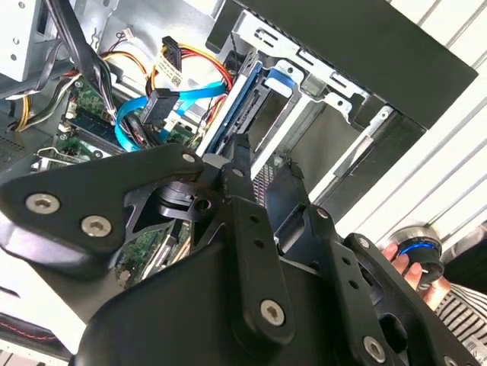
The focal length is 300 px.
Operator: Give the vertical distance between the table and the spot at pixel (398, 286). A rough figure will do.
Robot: Its height is 271 mm.
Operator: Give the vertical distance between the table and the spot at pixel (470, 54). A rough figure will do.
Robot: It's 0 mm up.
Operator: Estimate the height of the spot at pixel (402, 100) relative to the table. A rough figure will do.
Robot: Its height is 176 mm.
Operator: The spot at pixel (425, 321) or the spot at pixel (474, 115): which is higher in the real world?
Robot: The spot at pixel (425, 321) is higher.
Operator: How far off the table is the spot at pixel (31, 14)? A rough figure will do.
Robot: It's 159 mm up.
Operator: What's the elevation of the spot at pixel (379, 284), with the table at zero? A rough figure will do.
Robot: It's 267 mm up.
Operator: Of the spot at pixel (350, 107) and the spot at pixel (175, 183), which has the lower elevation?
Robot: It's the spot at pixel (350, 107).
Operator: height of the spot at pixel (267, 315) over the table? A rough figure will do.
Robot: It's 300 mm up.
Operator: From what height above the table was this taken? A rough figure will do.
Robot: The camera is at 340 mm.
